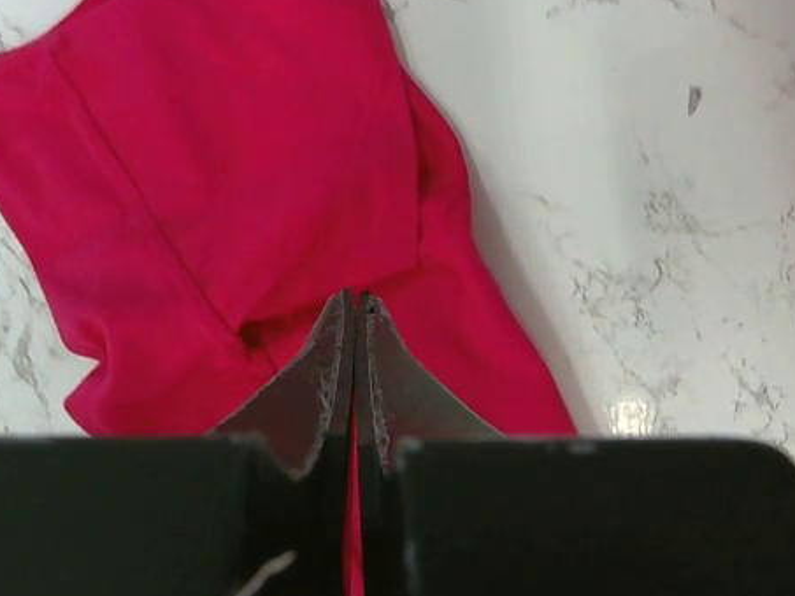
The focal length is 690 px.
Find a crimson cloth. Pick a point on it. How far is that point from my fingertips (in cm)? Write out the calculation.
Where the fingertips would meet: pixel (356, 313), depth ≈ 14.9 cm
Crimson cloth: pixel (214, 155), depth ≈ 35.0 cm
Forward = object depth − fingertip depth = 35.0 − 14.9 = 20.1 cm
Right of the fingertips ≈ -7.5 cm
Down from the fingertips ≈ -5.2 cm
Distance = √(forward² + right² + down²) = √(20.1² + (-7.5)² + (-5.2)²) = 22.1 cm
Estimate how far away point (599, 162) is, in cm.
31.6
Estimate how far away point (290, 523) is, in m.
0.048
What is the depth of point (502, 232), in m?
0.325
